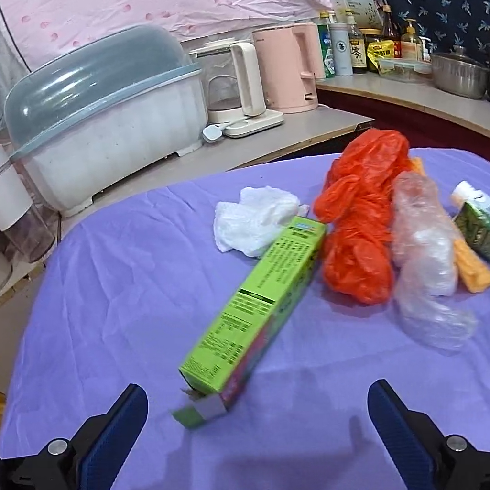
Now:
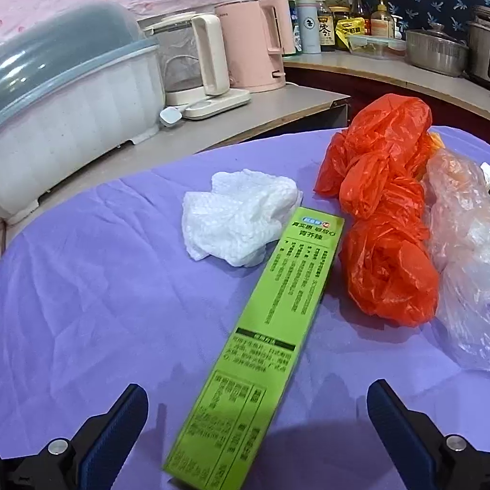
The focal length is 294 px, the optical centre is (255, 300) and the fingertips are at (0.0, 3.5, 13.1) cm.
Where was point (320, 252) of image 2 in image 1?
[303, 246]
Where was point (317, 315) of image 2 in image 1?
[304, 294]
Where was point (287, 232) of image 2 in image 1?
[284, 232]
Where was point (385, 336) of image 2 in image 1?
[352, 312]
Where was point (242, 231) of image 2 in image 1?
[254, 231]
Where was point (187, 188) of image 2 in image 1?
[220, 198]
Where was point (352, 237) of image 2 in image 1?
[329, 237]
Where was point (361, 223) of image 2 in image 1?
[337, 227]
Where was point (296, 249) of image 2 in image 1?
[287, 244]
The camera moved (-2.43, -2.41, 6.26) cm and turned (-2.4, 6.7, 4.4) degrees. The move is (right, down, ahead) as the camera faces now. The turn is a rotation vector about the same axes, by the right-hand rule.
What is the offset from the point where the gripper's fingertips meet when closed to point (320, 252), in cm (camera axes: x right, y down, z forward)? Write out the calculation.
In image 1: (303, 246)
Lens distortion: small
With the camera's turn undone = (303, 246) rotated by (2.4, -6.7, -4.4) degrees = (264, 232)
Disparity in x = 264 - 320 = -56 px
Pixels from centre = 264 - 255 = 9 px
Depth = (focal length * move right - pixels from centre * move ahead) / disparity = (294 * (-2.43) - 9 * 6.26) / (-56) = (-714.42 - 56.34) / (-56) = -770.76 / (-56) = 13.8 cm
Right of the camera = (x - centre x) * depth / focal length = (320 - 255) * 13.8 / 294 = 3.1 cm
Down from the camera = (y - centre y) * depth / focal length = (252 - 300) * 13.8 / 294 = -2.3 cm
From the fingertips = (right, down, depth) - fingertips = (3.1, -2.3, 13.8) - (0.0, 3.5, 13.1) = (3.1, -5.8, 0.7) cm
Between the fingers? no
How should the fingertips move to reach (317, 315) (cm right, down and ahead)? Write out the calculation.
In image 1: (304, 294)
Lens distortion: small
With the camera's turn undone = (304, 294) rotated by (2.4, -6.7, -4.4) degrees = (268, 279)
Disparity in x = 268 - 317 = -49 px
Pixels from centre = 268 - 255 = 13 px
Depth = (focal length * move right - pixels from centre * move ahead) / disparity = (294 * (-2.43) - 13 * 6.26) / (-49) = (-714.42 - 81.38) / (-49) = -795.8 / (-49) = 16.2 cm
Right of the camera = (x - centre x) * depth / focal length = (317 - 255) * 16.2 / 294 = 3.4 cm
Down from the camera = (y - centre y) * depth / focal length = (315 - 300) * 16.2 / 294 = 0.8 cm
From the fingertips = (right, down, depth) - fingertips = (3.4, 0.8, 16.2) - (0.0, 3.5, 13.1) = (3.4, -2.7, 3.1) cm
Between the fingers? no
